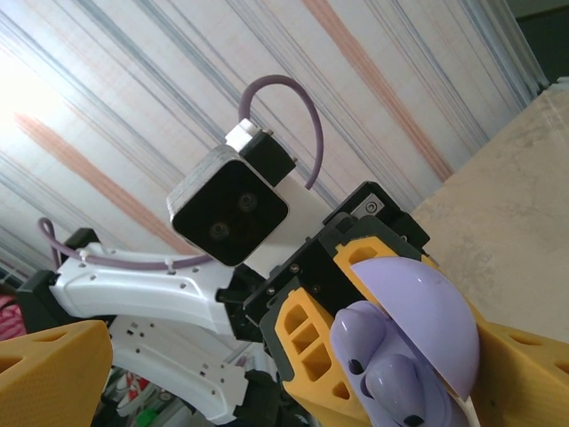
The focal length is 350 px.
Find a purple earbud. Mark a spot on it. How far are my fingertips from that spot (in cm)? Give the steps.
Where the fingertips would meet: pixel (289, 344), depth ≈ 9.4 cm
Purple earbud: pixel (394, 384), depth ≈ 8.0 cm
Ahead = object depth - fingertip depth = 8.0 - 9.4 = -1.4 cm
Right of the fingertips ≈ 2.4 cm
Down from the fingertips ≈ 0.4 cm
Straight-line distance = √(ahead² + right² + down²) = √((-1.4)² + 2.4² + 0.4²) = 2.8 cm
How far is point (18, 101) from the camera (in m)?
0.616
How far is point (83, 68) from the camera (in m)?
0.614
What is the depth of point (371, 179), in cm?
75.8
